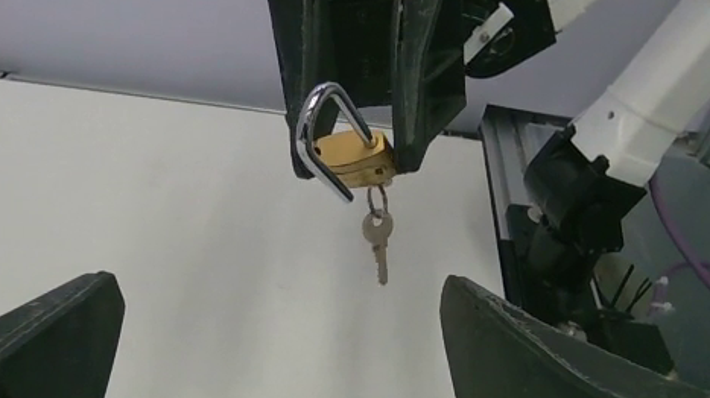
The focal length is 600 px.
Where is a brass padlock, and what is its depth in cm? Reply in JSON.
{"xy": [359, 164], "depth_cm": 21.1}
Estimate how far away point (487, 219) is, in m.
0.658
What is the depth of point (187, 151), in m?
0.712
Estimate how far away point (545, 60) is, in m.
0.742
